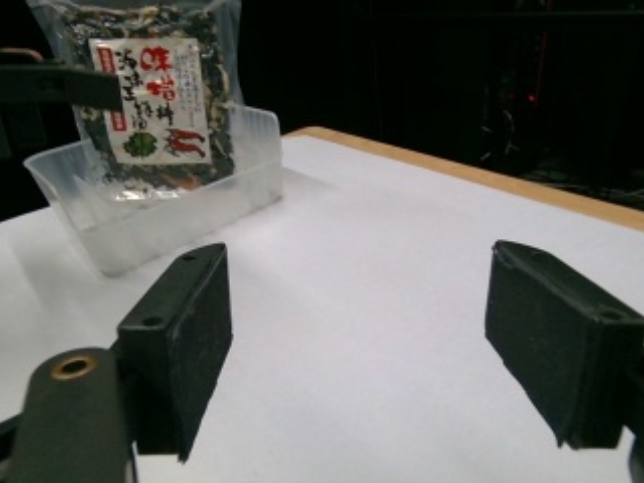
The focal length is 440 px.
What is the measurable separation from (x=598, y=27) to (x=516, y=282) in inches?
44.12

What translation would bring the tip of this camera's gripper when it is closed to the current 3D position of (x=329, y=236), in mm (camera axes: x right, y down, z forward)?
(-2, -11, 309)

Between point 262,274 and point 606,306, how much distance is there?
324 mm

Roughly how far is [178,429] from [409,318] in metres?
0.260

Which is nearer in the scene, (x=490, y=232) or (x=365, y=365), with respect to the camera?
(x=365, y=365)

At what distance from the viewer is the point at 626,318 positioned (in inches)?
2.58

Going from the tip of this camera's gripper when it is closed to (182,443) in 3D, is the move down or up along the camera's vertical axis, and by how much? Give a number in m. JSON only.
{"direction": "down", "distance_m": 0.026}

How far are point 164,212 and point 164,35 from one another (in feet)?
0.524

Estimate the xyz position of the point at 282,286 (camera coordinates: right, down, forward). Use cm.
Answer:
(-3.2, 3.7, 36.1)

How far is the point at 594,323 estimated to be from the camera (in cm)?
6.6

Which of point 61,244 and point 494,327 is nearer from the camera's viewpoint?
point 494,327

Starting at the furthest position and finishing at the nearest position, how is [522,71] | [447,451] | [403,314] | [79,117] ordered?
[522,71] → [79,117] → [403,314] → [447,451]

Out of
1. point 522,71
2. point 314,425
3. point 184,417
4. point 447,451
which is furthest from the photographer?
point 522,71

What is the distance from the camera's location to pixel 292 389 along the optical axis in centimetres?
27.0

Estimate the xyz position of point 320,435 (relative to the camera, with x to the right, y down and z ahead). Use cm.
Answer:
(0.0, 10.7, 24.1)

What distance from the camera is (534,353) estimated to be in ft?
0.268

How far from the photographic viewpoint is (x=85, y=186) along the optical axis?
1.515 ft

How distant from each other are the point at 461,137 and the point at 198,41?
58.50 inches

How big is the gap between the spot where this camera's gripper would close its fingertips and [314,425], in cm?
16.7

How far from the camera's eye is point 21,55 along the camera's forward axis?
278 millimetres

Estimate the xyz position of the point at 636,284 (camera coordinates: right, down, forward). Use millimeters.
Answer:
(232, 32, 319)

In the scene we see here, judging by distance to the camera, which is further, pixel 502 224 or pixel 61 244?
pixel 61 244

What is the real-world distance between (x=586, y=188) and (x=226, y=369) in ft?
6.162

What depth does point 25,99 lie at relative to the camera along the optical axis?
0.886ft

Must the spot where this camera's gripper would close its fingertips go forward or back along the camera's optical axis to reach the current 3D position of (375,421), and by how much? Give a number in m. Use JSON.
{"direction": "forward", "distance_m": 0.132}

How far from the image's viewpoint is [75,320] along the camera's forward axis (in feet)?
1.147

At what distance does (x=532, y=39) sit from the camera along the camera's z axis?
1848mm
